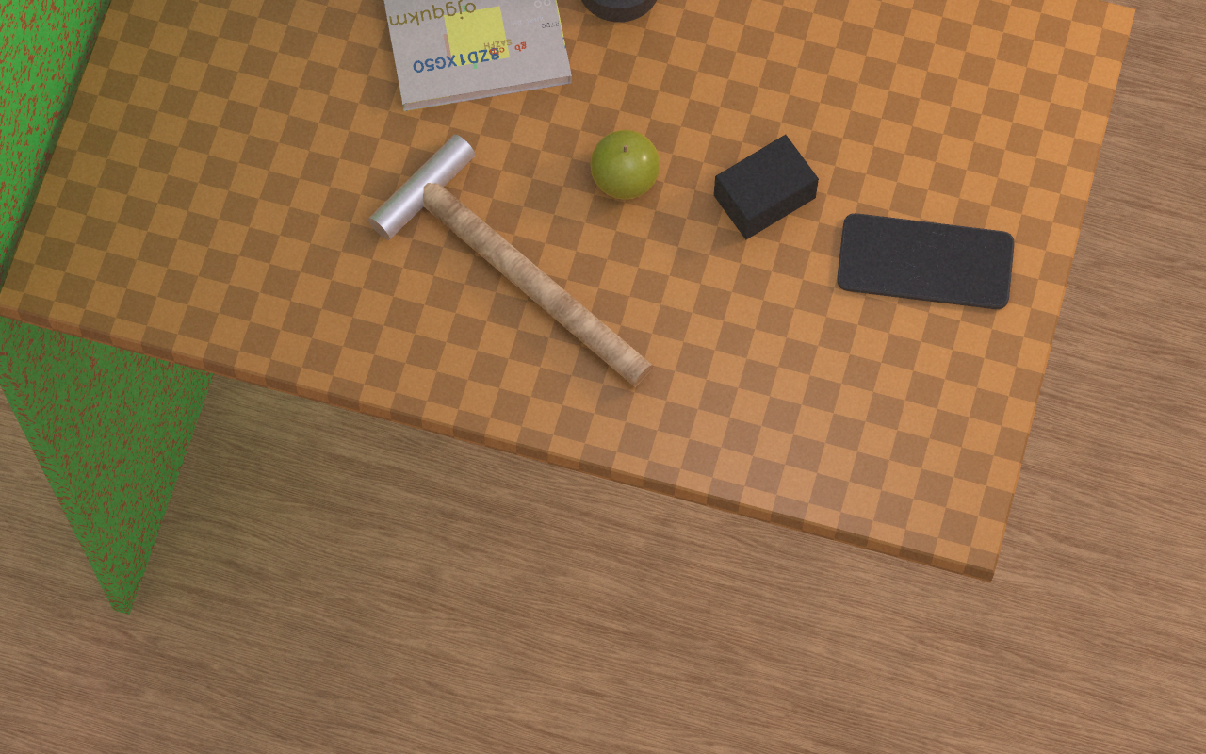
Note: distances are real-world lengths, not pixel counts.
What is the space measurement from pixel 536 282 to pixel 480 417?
12.8 centimetres

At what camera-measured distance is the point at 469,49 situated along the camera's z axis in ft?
9.329

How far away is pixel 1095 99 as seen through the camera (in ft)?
9.331

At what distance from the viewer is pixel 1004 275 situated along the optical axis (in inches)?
109.21

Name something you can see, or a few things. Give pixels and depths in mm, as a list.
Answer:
- box (765,187): 2765 mm

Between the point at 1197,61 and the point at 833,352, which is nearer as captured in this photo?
the point at 833,352

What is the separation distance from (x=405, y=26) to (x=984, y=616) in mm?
1167

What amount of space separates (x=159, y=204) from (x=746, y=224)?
1.714ft

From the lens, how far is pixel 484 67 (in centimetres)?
283.7

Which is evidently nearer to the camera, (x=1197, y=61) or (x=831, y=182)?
(x=831, y=182)

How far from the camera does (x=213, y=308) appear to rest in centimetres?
277.1

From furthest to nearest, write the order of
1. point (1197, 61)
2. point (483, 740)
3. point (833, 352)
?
point (1197, 61)
point (483, 740)
point (833, 352)

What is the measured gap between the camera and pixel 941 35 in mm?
2867

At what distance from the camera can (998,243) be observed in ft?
9.136

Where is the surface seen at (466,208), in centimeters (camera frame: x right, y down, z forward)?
(-12.0, -14.8, 278.2)

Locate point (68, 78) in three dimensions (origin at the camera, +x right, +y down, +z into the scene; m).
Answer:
(-0.482, -0.269, 2.844)

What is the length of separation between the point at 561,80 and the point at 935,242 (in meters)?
0.368

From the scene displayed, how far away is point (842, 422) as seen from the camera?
2.734 metres
